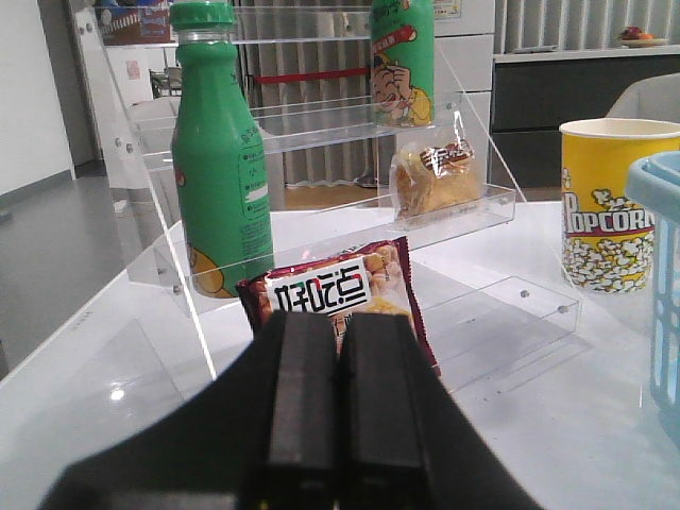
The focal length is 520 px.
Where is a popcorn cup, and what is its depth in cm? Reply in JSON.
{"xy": [611, 203], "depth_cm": 53.4}
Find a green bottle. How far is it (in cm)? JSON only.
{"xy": [218, 159], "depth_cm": 35.4}
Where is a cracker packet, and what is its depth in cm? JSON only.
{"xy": [340, 292], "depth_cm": 37.4}
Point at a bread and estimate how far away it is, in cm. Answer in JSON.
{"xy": [435, 175], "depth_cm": 49.1}
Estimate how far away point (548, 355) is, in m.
0.469
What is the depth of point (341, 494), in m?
0.072
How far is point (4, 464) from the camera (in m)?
0.374
